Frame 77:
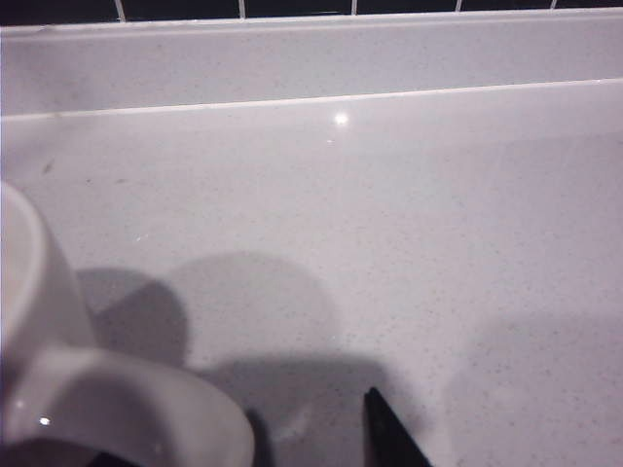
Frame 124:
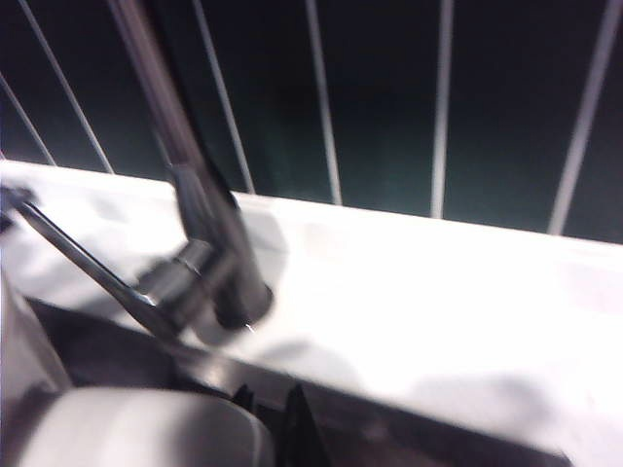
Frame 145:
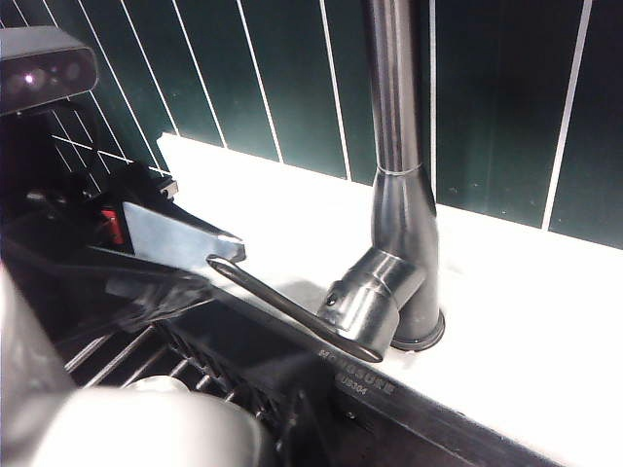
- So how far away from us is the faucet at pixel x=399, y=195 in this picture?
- 23.8 cm
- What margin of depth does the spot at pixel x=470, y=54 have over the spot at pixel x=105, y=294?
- 5.9 cm
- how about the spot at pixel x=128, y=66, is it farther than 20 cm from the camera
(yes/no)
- yes
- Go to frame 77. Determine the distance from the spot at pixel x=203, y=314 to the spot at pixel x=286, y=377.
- 4.6 cm
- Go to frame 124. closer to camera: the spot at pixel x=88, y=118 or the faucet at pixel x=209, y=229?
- the faucet at pixel x=209, y=229
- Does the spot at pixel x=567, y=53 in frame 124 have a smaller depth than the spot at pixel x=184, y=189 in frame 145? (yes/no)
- yes
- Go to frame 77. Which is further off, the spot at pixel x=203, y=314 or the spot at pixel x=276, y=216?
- the spot at pixel x=276, y=216
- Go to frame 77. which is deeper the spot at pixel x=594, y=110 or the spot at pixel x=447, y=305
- the spot at pixel x=594, y=110
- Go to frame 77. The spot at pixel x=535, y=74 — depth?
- 35.5 cm
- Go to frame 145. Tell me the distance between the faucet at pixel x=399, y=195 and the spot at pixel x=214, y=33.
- 21.9 cm
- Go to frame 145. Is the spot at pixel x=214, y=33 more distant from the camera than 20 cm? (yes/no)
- yes
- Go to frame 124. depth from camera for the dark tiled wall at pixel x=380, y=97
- 28.3 cm
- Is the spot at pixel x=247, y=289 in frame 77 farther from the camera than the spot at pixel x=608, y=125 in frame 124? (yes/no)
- no
